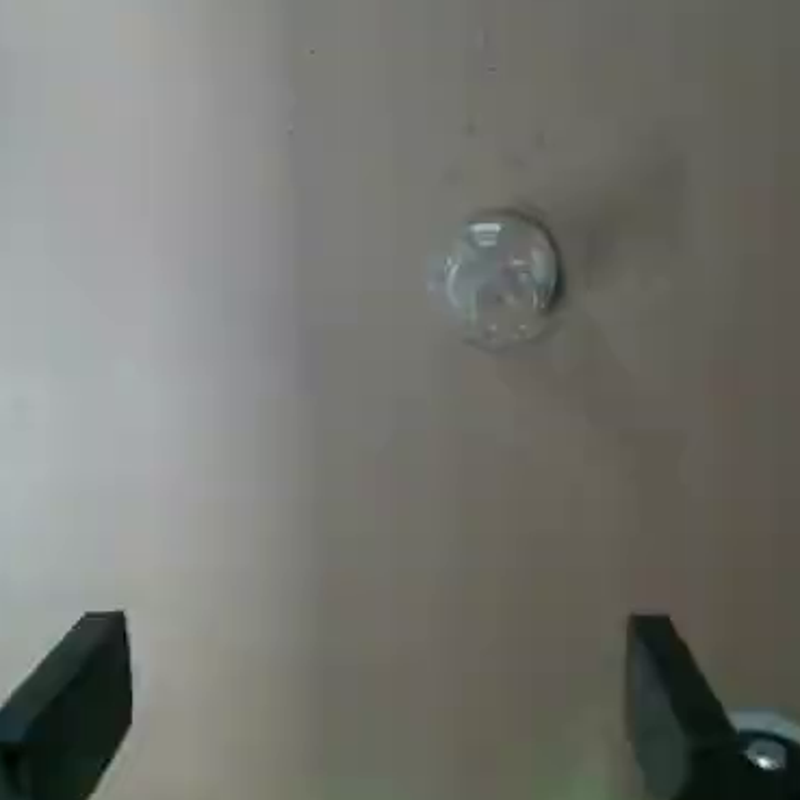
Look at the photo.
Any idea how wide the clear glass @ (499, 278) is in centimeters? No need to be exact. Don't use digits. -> nine centimetres
